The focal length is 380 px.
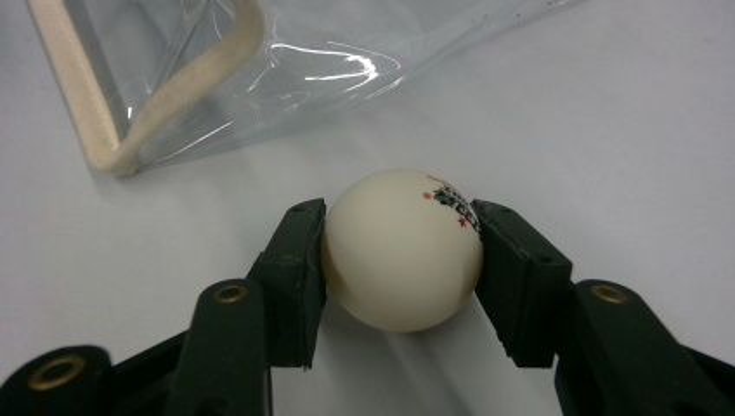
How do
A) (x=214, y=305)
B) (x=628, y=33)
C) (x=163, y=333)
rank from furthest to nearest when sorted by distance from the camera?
(x=628, y=33), (x=163, y=333), (x=214, y=305)

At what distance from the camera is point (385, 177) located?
76mm

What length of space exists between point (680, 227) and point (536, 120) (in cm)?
5.8

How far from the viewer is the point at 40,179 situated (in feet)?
0.40

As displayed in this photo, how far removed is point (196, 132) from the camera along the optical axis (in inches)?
5.17

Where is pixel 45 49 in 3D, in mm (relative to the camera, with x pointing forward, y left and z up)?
(146, 125, 62)

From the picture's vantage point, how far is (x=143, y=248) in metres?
0.11

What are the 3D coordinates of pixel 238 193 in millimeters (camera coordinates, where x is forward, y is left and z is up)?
(122, 42, 5)

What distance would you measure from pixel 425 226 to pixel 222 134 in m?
0.09

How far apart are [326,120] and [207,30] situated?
67 millimetres

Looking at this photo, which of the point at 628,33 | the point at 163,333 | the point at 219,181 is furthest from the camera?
the point at 628,33

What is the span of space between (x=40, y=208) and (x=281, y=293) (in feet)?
0.34

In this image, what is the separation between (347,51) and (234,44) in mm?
59

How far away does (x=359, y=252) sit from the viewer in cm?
6.9

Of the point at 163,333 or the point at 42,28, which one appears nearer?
the point at 163,333

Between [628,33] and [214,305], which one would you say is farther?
[628,33]

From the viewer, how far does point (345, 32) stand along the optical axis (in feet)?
0.51

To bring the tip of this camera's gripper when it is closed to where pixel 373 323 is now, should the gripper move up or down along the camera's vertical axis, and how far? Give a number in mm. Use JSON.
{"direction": "down", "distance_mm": 17}

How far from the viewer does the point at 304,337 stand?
0.07 meters

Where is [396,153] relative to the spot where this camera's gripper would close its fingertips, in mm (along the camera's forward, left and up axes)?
(18, -1, 25)

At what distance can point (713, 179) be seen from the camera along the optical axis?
130mm

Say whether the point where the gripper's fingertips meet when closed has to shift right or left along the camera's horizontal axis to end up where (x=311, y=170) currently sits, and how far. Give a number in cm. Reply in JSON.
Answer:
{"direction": "left", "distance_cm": 2.7}

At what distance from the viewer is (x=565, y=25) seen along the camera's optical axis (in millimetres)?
161

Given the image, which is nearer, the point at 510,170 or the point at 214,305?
the point at 214,305

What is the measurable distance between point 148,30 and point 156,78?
0.088 ft

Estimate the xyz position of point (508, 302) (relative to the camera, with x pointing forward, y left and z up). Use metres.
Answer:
(0.072, -0.027, -0.018)

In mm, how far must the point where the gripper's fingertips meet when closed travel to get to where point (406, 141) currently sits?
36
